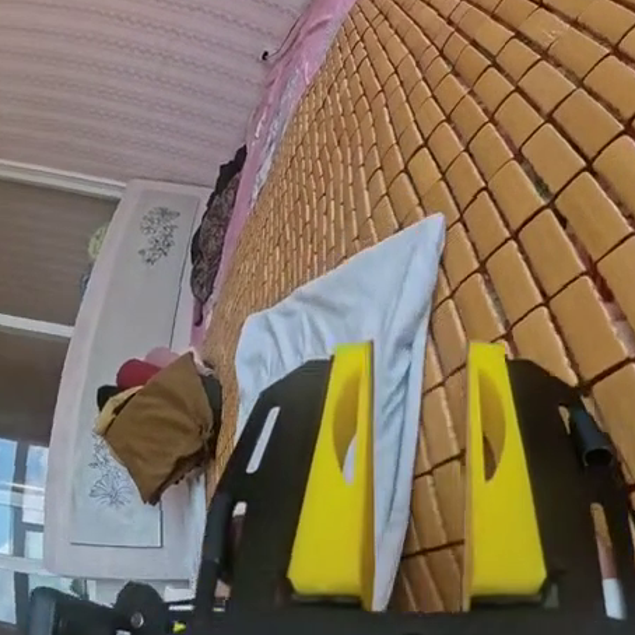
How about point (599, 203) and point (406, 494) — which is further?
point (406, 494)

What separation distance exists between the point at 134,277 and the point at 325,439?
1.85 metres

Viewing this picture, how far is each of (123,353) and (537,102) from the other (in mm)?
1645

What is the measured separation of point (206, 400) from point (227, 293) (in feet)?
1.00

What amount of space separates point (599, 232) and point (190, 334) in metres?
1.66

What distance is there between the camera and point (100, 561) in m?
1.09

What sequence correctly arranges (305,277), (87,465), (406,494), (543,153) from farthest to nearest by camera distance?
(87,465) > (305,277) > (406,494) > (543,153)

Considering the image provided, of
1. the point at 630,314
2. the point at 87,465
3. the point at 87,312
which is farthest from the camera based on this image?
the point at 87,312

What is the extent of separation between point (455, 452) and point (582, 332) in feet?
0.28

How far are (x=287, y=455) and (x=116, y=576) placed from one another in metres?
1.46

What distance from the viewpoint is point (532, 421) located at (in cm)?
7.5

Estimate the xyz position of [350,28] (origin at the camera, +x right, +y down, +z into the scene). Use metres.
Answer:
(0.027, -0.460, 0.539)

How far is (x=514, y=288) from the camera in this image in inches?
6.21

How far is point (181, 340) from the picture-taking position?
1.62m

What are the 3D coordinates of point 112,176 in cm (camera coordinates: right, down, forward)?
(-116.4, -76.7, 202.0)

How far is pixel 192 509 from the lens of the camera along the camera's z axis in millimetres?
963

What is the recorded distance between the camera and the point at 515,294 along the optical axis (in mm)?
156

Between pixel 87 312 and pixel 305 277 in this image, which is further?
pixel 87 312

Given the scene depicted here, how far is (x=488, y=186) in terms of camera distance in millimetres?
184

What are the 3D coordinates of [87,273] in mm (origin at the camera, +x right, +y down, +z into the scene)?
(-1153, -224, 1829)

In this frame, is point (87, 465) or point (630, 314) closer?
point (630, 314)

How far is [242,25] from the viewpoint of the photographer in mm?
1487

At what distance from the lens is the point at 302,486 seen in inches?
2.92
